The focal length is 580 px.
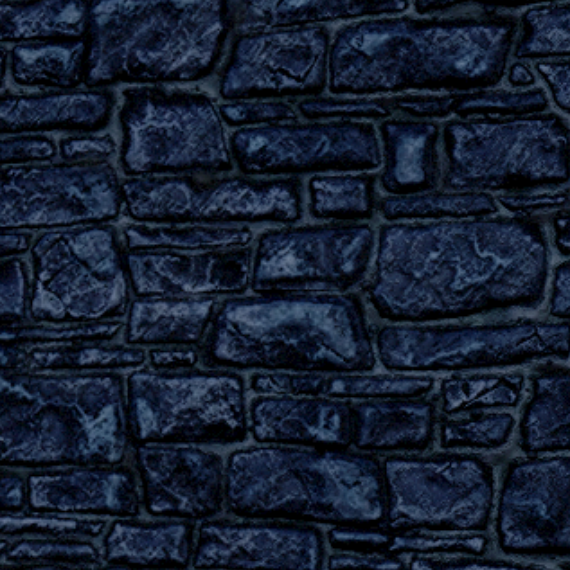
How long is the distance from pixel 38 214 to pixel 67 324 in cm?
69

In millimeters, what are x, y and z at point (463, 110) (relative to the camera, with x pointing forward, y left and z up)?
(3473, -959, 954)

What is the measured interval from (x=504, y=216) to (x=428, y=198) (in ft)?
1.37

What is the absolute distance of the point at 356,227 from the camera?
3386mm

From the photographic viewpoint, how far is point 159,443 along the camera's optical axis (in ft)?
10.5

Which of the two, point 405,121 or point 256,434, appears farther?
point 405,121

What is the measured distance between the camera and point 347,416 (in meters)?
3.27

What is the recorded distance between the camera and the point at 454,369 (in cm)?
332

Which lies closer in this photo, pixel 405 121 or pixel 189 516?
pixel 189 516

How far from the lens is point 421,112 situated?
3.47 metres

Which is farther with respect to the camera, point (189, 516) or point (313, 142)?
point (313, 142)

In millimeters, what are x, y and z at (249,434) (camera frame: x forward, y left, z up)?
(3240, 218, -861)

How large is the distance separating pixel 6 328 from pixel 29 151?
1.07 meters

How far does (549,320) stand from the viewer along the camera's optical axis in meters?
3.37

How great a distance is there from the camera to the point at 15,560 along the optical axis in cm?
311

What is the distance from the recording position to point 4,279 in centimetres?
328

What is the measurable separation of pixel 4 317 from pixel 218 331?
130cm

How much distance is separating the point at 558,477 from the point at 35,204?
11.0 feet

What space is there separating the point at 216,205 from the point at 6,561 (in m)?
2.45

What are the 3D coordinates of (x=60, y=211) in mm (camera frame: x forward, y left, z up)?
(3335, 1355, 437)

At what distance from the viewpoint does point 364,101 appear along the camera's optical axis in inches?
136
